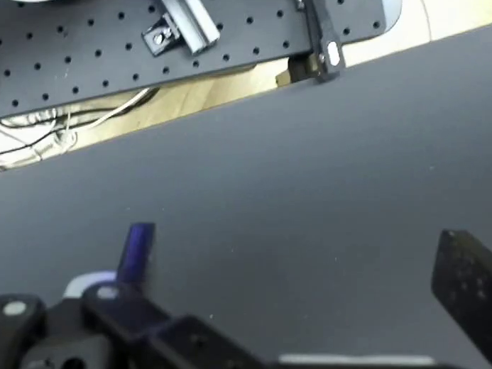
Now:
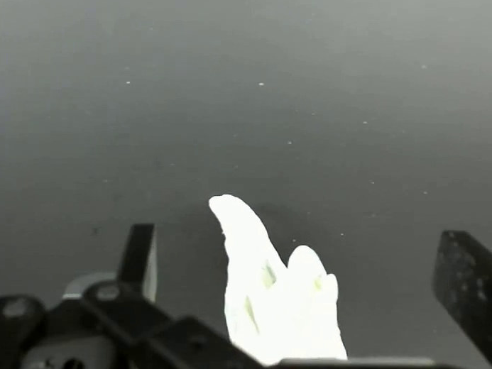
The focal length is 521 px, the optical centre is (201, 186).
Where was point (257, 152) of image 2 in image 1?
out of view
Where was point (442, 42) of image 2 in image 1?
[340, 237]
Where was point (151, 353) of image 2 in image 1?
on the gripper
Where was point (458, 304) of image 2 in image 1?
on the gripper
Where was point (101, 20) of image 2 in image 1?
hidden
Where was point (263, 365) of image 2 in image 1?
on the gripper
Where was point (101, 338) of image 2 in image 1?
on the gripper
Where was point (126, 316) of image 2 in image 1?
on the gripper
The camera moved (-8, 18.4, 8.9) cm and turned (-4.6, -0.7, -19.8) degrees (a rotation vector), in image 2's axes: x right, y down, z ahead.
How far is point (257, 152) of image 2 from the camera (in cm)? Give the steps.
Same point in image 1: out of view, so can't triangulate
Depth by eye ≈ 48.6 cm
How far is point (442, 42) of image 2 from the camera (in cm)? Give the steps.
Same point in image 1: (340, 237)
Lens distortion: small
With the camera's turn undone = (340, 237) rotated by (4.6, 0.7, 19.8) degrees = (327, 241)
Parallax in y = 241 - 42 = 199 px
Pixels from centre = 241 - 186 = 55 px
Depth = (focal length × move down - pixels from centre × move ahead) / parallax = (521 × 18.4 - 55 × 8.9) / 199 = (9586.4 - 489.5) / 199 = 9096.9 / 199 = 45.7 cm
